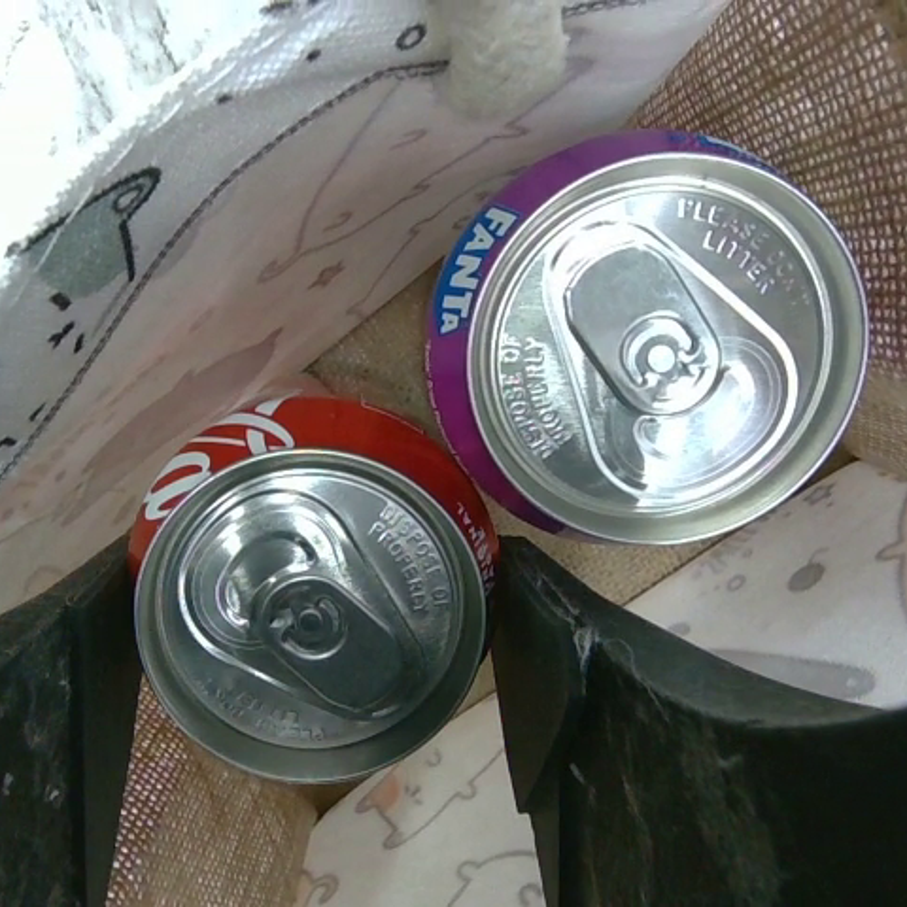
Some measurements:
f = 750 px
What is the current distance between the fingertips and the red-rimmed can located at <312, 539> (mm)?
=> Roughly 36 millimetres.
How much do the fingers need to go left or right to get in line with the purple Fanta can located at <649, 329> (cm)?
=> Just about 4.6 centimetres right.
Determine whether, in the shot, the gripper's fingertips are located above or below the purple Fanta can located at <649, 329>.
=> The gripper's fingertips appear below the purple Fanta can located at <649, 329> in the shot.
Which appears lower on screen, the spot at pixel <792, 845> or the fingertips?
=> The spot at pixel <792, 845> is lower in the picture.
